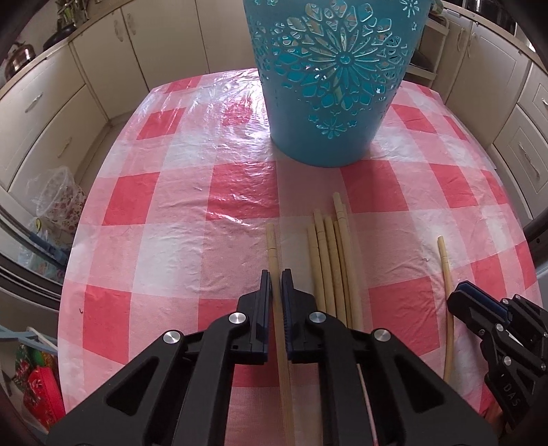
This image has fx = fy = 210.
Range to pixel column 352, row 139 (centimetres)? 14.2 cm.
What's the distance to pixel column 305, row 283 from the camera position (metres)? 0.127 m.
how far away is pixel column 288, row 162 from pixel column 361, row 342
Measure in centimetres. 14.6 cm.
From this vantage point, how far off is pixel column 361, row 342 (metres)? 0.069 m.
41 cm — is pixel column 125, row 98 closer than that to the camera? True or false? False.
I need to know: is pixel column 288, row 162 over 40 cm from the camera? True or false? False.
